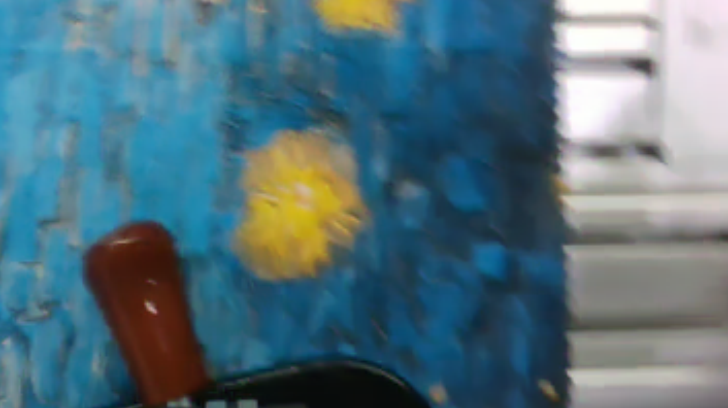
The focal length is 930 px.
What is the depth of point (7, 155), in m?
0.424
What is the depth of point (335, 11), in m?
0.425
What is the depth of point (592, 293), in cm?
42.5
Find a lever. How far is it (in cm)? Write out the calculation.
Pixel: (133, 264)
Edges: (110, 327), (186, 300)
Span in pixels = √((186 - 110)² + (327 - 300)²) = 81 px
True span ≈ 3.3 cm
Depth = focal length · true span / span in pixels = 930 · 3.3 / 81 = 37.9 cm
